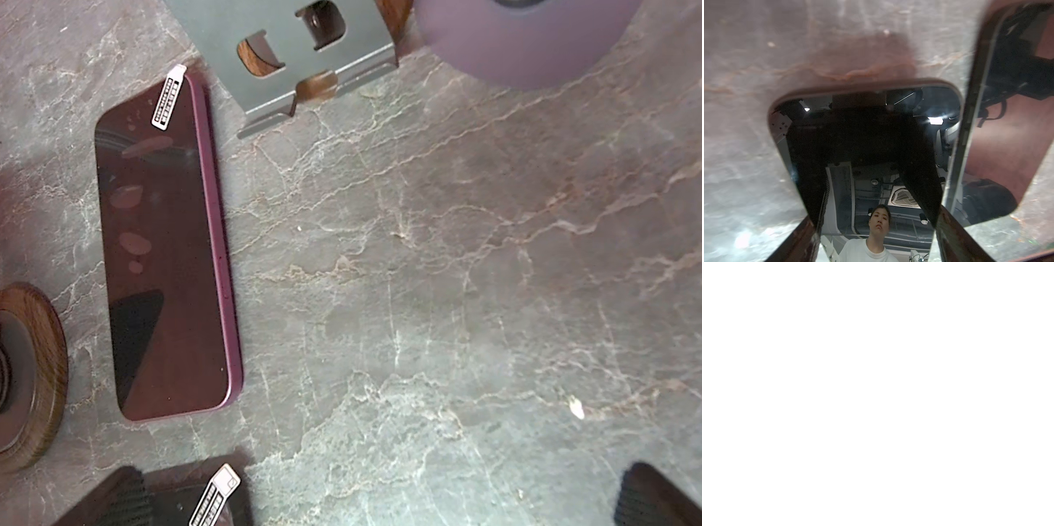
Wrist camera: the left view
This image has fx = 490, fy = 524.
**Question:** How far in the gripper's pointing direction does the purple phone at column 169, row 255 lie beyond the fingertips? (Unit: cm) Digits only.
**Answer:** 13.4

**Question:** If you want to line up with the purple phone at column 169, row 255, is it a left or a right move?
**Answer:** left

